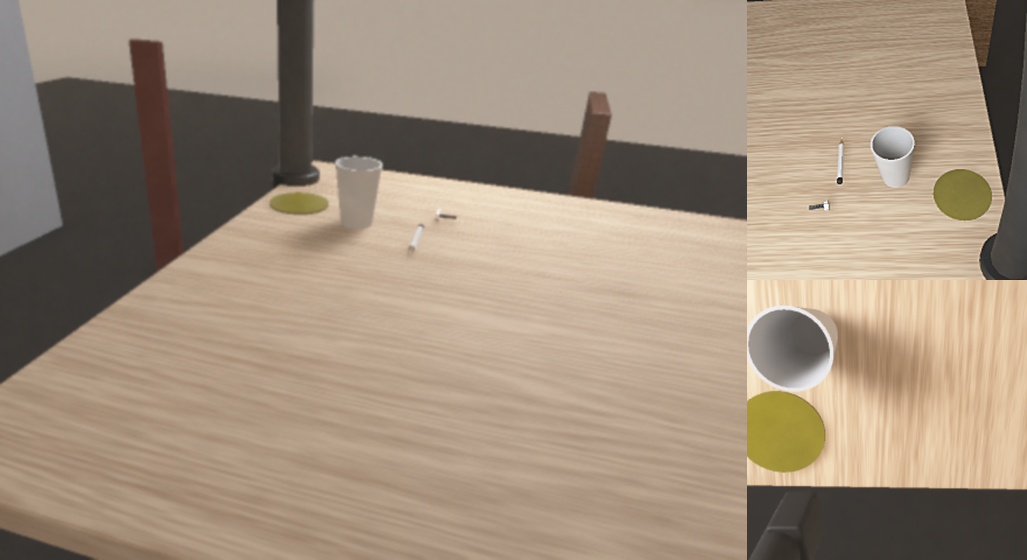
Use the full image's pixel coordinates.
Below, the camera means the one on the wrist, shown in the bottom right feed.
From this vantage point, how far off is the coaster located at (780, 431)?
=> 482 mm
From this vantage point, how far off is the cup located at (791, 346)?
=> 436 mm
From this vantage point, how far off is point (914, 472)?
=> 499 mm
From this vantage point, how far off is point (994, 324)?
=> 432 mm
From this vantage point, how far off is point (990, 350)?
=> 442 mm
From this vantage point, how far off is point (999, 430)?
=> 475 mm
